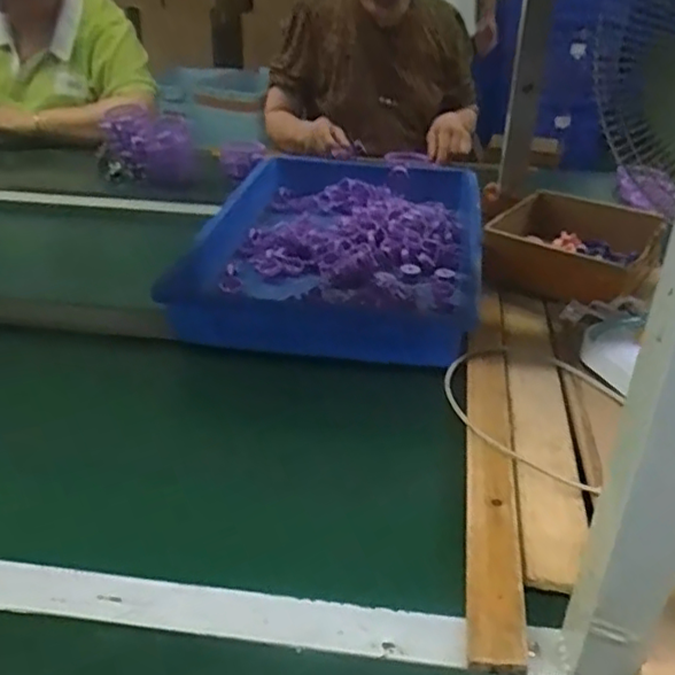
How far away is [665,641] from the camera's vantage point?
45.1 centimetres

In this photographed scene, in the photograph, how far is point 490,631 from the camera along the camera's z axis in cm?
46.6

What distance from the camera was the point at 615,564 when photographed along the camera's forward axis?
393 millimetres

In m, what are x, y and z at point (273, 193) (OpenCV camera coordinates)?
(-0.107, -0.241, 1.145)

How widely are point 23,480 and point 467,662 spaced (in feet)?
2.565

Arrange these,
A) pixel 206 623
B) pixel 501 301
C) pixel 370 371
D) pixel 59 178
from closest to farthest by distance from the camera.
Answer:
pixel 206 623
pixel 370 371
pixel 501 301
pixel 59 178

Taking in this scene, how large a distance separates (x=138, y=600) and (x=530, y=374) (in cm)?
45.6

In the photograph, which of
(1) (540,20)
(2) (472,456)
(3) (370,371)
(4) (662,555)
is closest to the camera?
(4) (662,555)

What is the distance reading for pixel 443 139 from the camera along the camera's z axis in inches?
52.87

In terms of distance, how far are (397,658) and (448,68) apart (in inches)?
50.95

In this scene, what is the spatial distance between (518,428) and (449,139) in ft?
2.731

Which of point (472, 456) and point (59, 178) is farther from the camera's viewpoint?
point (59, 178)

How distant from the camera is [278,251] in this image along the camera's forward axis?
0.949 m

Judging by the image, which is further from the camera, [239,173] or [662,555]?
[239,173]

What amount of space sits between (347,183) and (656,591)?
0.854m

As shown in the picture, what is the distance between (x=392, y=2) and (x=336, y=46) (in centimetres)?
18.7

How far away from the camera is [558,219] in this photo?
101.7 cm

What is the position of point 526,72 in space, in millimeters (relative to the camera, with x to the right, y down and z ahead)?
(268, -376, 972)

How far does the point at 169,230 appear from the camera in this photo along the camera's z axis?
50.65 inches

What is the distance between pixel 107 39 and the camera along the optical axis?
4.396ft

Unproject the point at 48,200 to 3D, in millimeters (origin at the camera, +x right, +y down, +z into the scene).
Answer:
(-519, -247, 1232)

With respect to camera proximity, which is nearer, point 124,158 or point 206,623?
point 206,623

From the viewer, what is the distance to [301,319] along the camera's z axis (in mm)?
800
